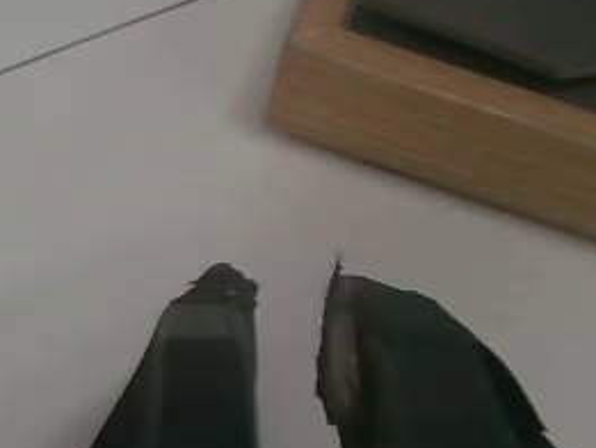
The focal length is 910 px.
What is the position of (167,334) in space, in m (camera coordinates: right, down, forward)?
(-0.012, 0.010, 0.081)

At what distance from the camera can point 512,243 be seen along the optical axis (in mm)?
181

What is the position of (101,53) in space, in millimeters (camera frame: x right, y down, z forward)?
(-43, -37, 194)

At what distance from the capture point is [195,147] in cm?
18.2

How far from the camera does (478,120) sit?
171mm

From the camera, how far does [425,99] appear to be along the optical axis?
0.17m

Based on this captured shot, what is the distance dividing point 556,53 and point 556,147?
2.1 cm

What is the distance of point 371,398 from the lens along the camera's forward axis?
0.07 metres

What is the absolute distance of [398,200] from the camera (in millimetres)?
183

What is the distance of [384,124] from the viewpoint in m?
0.18

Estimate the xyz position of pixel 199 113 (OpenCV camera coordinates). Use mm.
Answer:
(-21, -23, 189)

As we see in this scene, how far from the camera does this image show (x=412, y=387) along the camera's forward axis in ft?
0.25

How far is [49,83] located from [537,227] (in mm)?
104

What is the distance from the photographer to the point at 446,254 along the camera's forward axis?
0.579 feet
